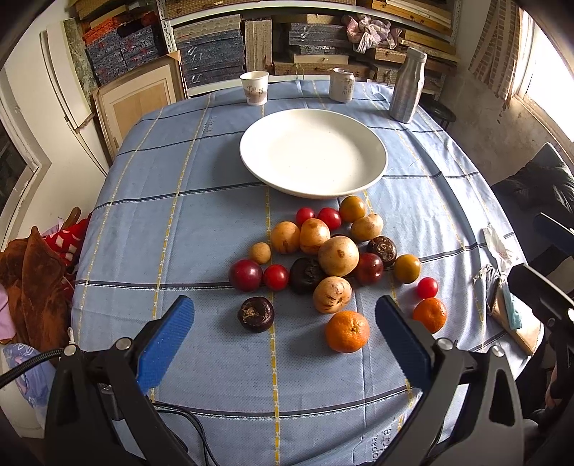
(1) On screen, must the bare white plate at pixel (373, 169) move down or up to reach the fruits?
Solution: down
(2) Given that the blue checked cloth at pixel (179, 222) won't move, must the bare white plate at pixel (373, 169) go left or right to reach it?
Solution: left
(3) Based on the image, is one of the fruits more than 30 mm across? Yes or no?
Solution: yes
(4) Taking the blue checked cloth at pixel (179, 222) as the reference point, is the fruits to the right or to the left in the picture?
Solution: right
